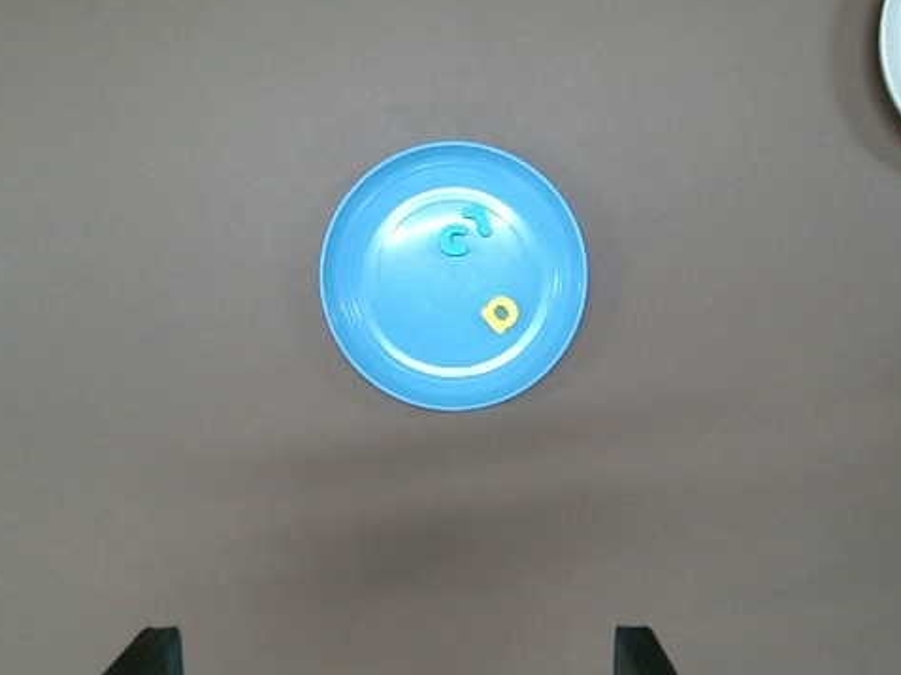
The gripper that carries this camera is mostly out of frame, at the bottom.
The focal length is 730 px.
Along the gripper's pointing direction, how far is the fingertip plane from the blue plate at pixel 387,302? 0.402 m
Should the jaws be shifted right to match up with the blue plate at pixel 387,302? no
